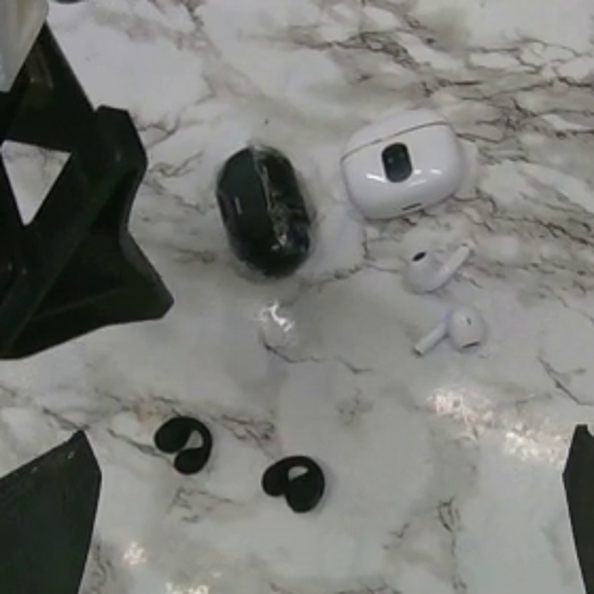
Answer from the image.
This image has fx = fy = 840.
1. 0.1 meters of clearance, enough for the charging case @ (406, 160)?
Yes
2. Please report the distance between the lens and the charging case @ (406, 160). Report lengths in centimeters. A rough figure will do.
36
